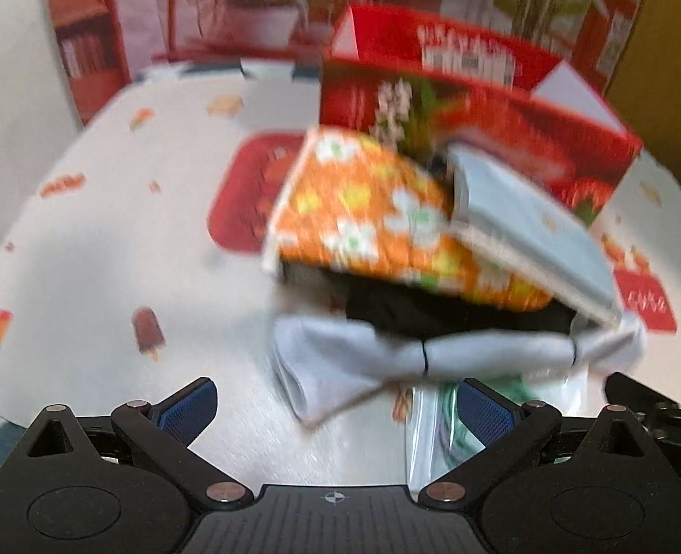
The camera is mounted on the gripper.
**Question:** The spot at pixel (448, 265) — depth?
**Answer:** About 0.22 meters.

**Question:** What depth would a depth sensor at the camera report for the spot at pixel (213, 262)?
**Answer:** 0.27 meters.

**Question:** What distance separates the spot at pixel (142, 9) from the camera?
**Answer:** Approximately 0.51 meters.

